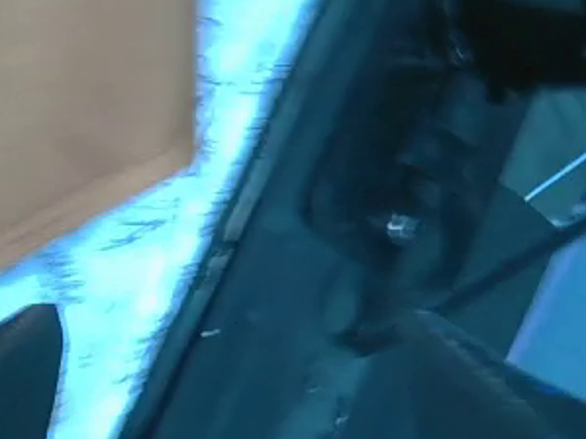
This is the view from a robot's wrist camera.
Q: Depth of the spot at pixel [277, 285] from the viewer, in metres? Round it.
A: about 0.24 metres
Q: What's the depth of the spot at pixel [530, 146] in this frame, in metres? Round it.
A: about 0.30 metres
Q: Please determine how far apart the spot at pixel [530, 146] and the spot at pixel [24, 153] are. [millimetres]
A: about 188 millimetres
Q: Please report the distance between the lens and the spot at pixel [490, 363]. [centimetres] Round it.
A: about 11 centimetres
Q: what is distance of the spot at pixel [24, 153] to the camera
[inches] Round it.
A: about 8 inches
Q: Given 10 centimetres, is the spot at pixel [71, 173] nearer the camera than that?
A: nope
